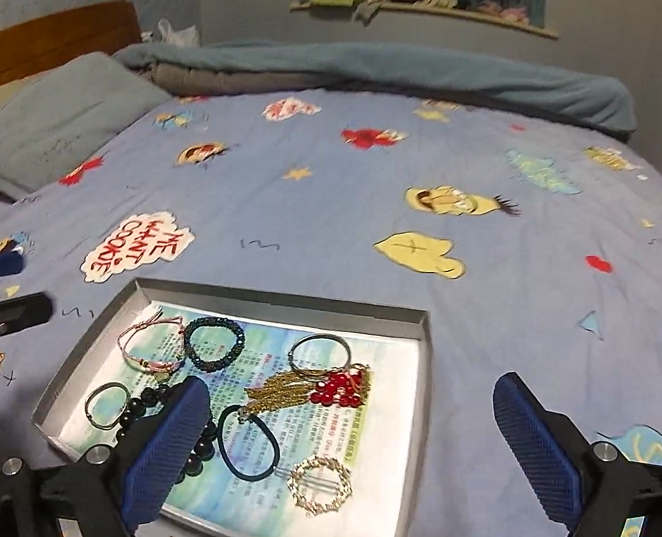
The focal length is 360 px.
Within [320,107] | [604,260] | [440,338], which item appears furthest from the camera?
[320,107]

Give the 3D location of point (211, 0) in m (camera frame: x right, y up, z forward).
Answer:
(-0.810, 1.776, 1.757)

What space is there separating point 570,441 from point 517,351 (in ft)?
0.73

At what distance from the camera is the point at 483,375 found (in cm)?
24.8

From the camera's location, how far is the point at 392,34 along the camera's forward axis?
68.74 inches

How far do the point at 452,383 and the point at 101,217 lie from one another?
551 millimetres

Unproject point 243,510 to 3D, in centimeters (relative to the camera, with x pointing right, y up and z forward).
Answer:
(-5.8, -15.3, 18.2)

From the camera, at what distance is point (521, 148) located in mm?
633

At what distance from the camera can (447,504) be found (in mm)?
176

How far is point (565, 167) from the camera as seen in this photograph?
564 mm

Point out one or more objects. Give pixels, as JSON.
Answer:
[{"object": "dark hair tie", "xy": [249, 449]}, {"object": "dark teal beaded bracelet", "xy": [214, 344]}, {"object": "tray", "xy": [422, 406]}, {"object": "pink cord bracelet", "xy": [151, 345]}, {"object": "small ring", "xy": [108, 406]}, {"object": "black bead bracelet", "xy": [145, 406]}]

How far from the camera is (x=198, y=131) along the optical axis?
2.489ft

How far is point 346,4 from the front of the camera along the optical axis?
1624 millimetres

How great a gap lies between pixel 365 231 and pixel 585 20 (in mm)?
2207

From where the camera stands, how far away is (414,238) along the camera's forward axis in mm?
396

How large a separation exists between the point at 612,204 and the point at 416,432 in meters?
0.53

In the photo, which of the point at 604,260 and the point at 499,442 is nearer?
the point at 499,442

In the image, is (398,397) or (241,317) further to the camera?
(241,317)
